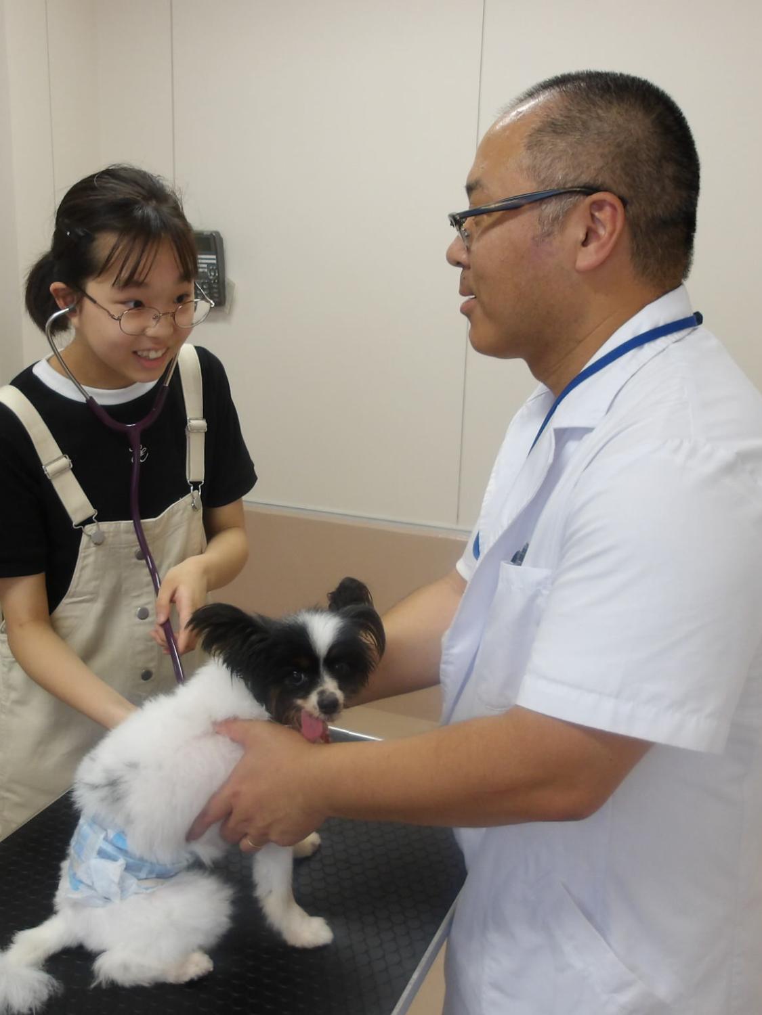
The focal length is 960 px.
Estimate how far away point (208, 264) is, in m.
3.15
